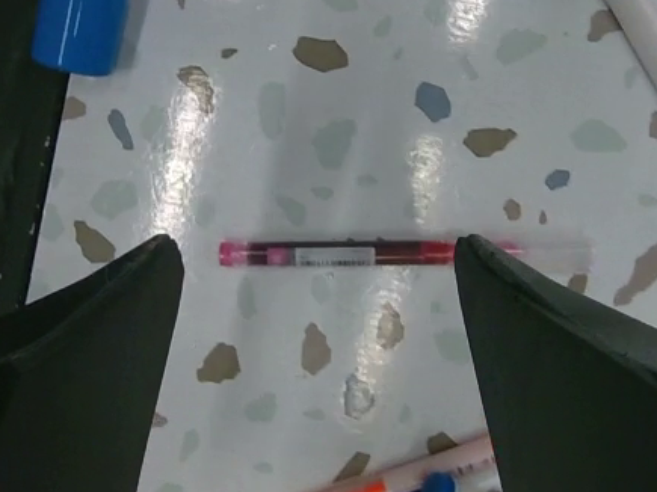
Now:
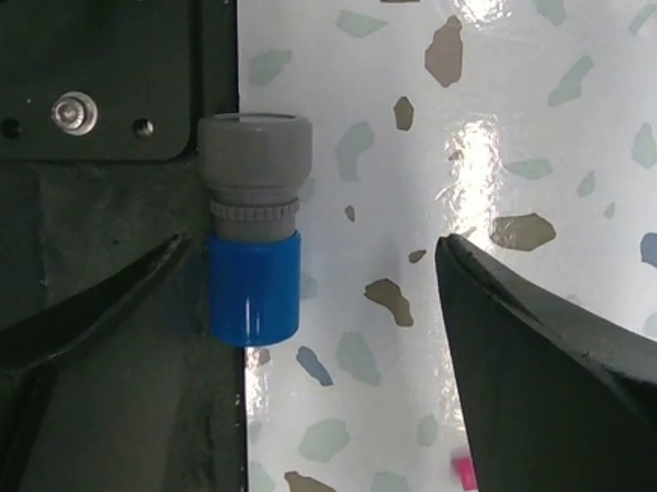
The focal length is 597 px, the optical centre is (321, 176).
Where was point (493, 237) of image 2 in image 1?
[295, 52]
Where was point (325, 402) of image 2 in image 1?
[123, 164]
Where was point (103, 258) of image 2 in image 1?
out of view
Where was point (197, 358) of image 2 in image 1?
[20, 94]
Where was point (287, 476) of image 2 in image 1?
[76, 224]
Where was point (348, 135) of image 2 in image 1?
out of view
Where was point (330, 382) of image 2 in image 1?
[131, 147]
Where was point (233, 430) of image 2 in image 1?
[37, 168]
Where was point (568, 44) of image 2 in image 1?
out of view
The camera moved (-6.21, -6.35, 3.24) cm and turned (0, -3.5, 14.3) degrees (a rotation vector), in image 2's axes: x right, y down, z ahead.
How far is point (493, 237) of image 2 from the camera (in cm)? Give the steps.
Same point in image 1: (295, 52)
Lens distortion: small
Corrected for the turn = (295, 52) rotated by (0, 3.5, -14.3) degrees = (301, 58)
Shift in x = 301 - 493 = -192 px
Pixels from centre = 301 - 321 = -20 px
Depth = (focal length * move right - pixels from centre * move ahead) / shift = (597 * (-6.21) - (-20) * 3.24) / (-192) = (-3707.37 - (-64.8)) / (-192) = -3642.57 / (-192) = 19.0 cm
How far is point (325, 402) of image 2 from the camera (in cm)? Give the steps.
Same point in image 1: (123, 164)
Lens distortion: small
Corrected for the turn = (123, 164) rotated by (0, 3.5, -14.3) degrees = (165, 208)
Shift in y = 208 - 402 = -194 px
Pixels from centre = 208 - 176 = 32 px
Depth = (focal length * move down - pixels from centre * move ahead) / shift = (597 * (-6.35) - 32 * 3.24) / (-194) = (-3790.95 - 103.68) / (-194) = -3894.63 / (-194) = 20.1 cm
